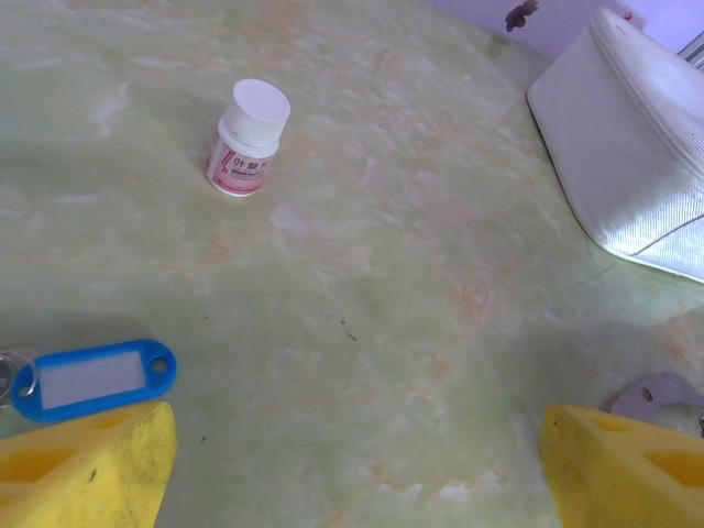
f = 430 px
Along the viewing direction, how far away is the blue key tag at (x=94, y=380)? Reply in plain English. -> The camera sees the blue key tag at (x=94, y=380) at a depth of 14.4 centimeters.
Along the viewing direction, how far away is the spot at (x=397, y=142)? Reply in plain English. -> The camera sees the spot at (x=397, y=142) at a depth of 30.4 centimeters.
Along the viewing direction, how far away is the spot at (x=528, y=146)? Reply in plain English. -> The camera sees the spot at (x=528, y=146) at a depth of 39.8 centimeters.
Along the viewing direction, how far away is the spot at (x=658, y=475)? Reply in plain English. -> The camera sees the spot at (x=658, y=475) at a depth of 6.3 centimeters.
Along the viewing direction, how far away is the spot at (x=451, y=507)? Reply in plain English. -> The camera sees the spot at (x=451, y=507) at a depth of 18.4 centimeters.
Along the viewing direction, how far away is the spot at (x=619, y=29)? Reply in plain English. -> The camera sees the spot at (x=619, y=29) at a depth of 38.3 centimeters.
